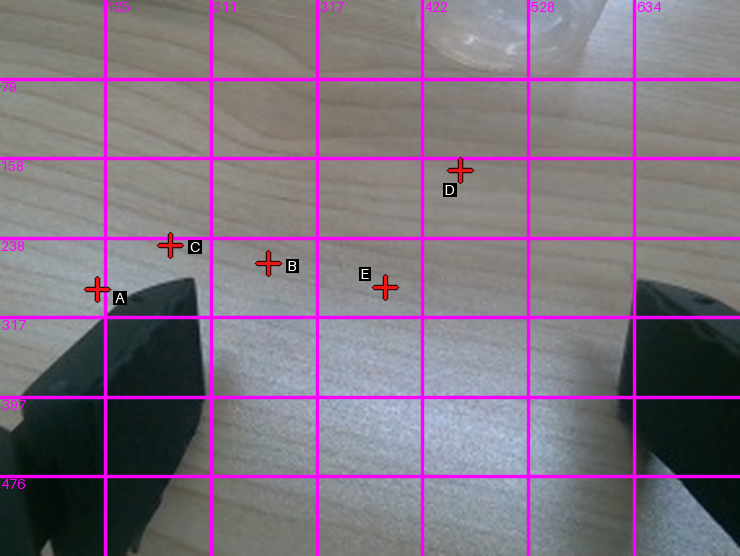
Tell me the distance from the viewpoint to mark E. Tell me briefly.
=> Around 11.5 centimetres.
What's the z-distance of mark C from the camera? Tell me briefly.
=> 11.9 centimetres.
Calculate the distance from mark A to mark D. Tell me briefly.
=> Best guess: 8.2 centimetres.
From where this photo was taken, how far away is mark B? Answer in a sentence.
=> It's about 11.7 centimetres away.
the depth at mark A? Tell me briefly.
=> Roughly 11.4 centimetres.
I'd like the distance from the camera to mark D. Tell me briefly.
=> 13.0 centimetres, roughly.
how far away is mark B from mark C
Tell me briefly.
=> Roughly 2.2 centimetres.
